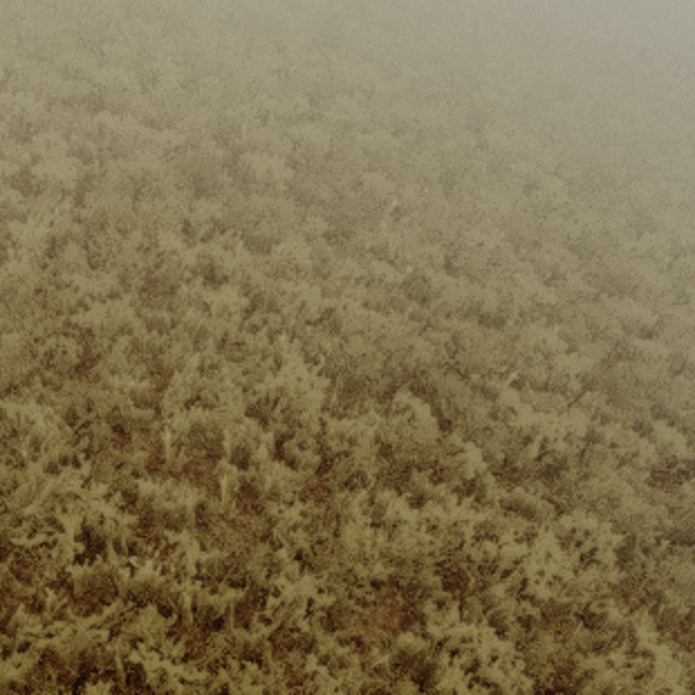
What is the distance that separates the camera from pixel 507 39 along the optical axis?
73.0 feet

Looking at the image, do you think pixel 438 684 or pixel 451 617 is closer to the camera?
pixel 438 684

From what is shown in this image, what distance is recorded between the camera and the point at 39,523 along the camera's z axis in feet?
16.6

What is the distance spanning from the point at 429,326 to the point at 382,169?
3835 mm

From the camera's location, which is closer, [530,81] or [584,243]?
[584,243]

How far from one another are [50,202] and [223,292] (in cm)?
231

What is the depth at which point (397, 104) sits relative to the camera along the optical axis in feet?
47.8

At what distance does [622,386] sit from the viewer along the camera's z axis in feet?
29.2

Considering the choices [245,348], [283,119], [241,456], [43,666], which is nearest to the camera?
[43,666]

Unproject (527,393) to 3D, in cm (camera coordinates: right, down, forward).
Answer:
(207, 56, 854)

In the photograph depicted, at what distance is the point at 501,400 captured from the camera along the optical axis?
7926 millimetres

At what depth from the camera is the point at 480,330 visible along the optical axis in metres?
9.47

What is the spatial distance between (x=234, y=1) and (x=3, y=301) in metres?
12.1

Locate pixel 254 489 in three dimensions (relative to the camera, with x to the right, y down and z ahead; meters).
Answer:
(-0.86, 1.30, 6.38)

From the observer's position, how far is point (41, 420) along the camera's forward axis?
5629 millimetres

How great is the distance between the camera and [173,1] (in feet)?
47.6

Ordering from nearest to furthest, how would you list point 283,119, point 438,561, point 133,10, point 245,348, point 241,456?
point 438,561 < point 241,456 < point 245,348 < point 283,119 < point 133,10

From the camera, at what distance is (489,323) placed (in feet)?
32.7

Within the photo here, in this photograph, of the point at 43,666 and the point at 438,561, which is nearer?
the point at 43,666

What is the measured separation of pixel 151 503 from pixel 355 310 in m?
3.74

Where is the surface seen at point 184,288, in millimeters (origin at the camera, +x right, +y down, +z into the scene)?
(-1769, -625, 7639)

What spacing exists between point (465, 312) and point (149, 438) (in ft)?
15.4

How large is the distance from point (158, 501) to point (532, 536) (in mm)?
3482
